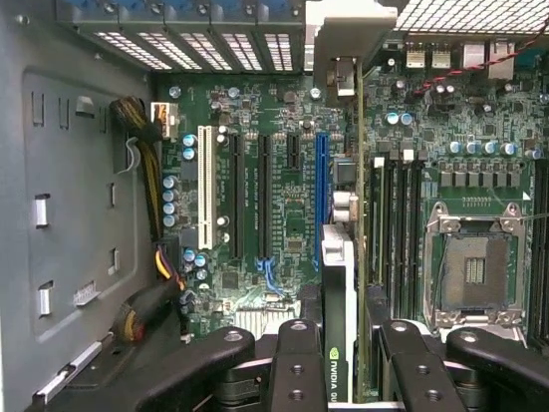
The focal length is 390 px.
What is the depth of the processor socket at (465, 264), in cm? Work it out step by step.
Physical size ≈ 7.6 cm
Edge pixels: (425, 264), (523, 265)
Size in pixels = sqrt((523 - 425)^2 + (265 - 264)^2) = 98 px
Depth = focal length * physical size / size in pixels = 390 * 7.6 / 98 = 30.2 cm
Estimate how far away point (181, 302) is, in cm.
27.7
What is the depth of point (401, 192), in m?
0.286
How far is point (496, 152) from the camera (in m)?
0.289
